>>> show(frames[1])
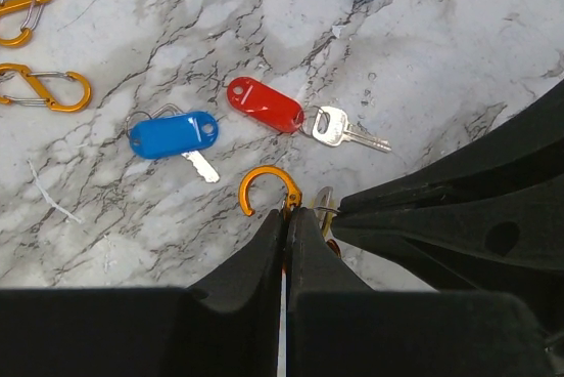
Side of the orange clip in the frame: left.
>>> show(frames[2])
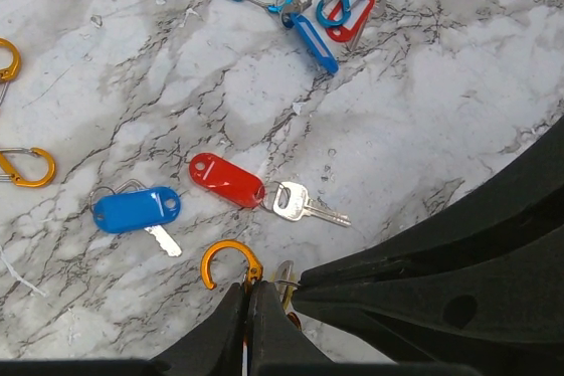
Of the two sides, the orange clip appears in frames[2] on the left.
